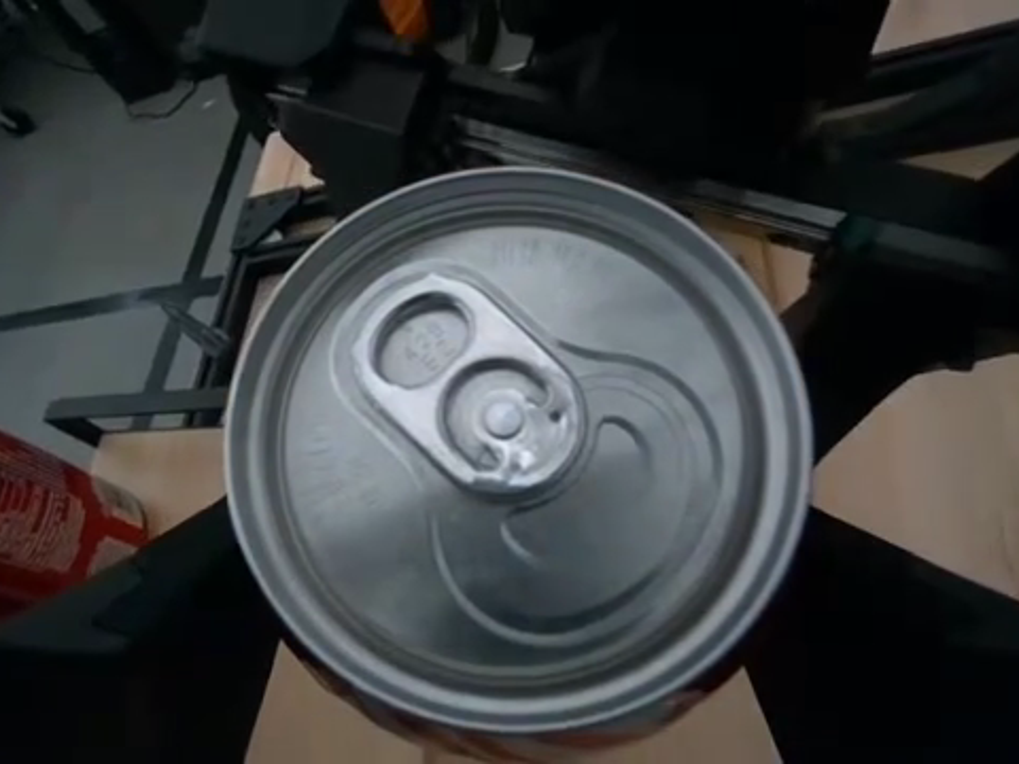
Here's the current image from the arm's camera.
Prompt: Any idea how wide the silver can at (523, 455) is? Answer in a sentence.
Response: The true width of the silver can at (523, 455) is 62 mm.

Prompt: Where along the depth axis is the silver can at (523, 455), counting from the camera? Answer in a sentence.
Response: The scene depth at the silver can at (523, 455) is 74 mm.

